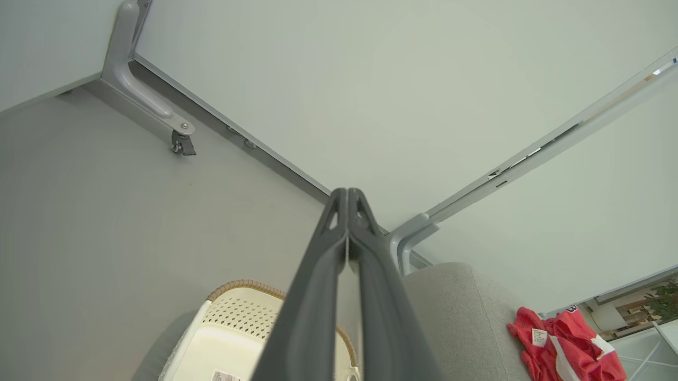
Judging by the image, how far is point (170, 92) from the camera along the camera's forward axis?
70.9 centimetres

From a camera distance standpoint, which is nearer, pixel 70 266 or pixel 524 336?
pixel 70 266

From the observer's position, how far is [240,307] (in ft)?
1.453

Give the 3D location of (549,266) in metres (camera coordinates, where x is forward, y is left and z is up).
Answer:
(1.024, -0.844, -0.340)

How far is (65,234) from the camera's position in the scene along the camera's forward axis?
405 mm

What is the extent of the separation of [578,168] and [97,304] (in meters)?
1.165

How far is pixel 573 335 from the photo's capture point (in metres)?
0.450

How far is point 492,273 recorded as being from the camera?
3.517 feet

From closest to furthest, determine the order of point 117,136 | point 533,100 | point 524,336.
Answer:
1. point 524,336
2. point 117,136
3. point 533,100

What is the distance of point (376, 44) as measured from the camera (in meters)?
0.583

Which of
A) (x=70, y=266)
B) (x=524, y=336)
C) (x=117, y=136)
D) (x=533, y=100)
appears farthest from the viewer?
(x=533, y=100)

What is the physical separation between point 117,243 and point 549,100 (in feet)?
3.250

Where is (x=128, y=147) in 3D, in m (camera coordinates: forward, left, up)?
(0.560, 0.465, 0.079)

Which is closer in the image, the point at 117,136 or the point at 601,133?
the point at 117,136

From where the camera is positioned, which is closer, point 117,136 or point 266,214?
point 117,136

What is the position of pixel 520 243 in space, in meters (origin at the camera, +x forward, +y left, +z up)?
(0.953, -0.673, -0.226)

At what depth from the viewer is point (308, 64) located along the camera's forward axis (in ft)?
2.023

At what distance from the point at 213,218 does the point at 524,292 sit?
4.308ft

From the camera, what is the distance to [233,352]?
18.20 inches

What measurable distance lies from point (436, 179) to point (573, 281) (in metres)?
0.874

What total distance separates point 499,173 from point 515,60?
1.085 ft

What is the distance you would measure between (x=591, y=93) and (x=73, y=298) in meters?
1.129

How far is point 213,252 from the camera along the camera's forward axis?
0.560 meters
